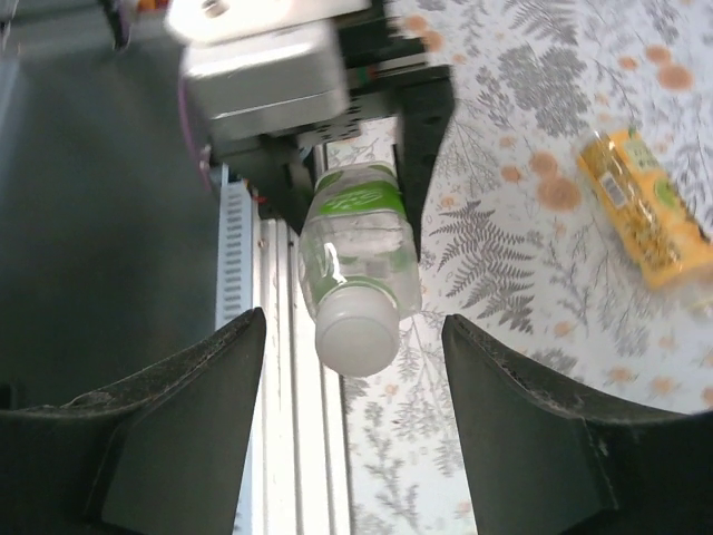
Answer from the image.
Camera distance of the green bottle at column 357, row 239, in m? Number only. 0.192
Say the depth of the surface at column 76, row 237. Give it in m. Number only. 0.540
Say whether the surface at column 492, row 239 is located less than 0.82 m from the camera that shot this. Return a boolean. True
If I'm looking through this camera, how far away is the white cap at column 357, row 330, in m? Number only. 0.159
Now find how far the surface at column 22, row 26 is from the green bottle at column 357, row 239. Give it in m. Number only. 0.858
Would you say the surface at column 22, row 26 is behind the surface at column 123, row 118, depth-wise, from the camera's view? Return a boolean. True
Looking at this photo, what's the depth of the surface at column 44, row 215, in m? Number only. 0.560
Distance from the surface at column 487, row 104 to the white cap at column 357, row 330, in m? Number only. 0.473
